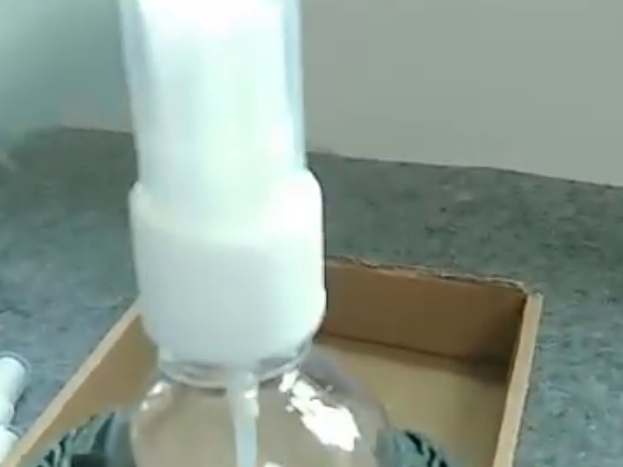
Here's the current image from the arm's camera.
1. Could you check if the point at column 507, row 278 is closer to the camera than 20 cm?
No
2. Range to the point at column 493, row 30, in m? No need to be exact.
About 0.42 m
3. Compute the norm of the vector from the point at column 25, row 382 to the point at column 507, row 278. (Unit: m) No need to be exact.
About 0.23 m
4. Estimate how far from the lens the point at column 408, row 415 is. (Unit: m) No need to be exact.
About 0.30 m
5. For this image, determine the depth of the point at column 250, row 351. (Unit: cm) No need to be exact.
About 9 cm
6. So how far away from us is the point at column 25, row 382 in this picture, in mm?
About 326 mm
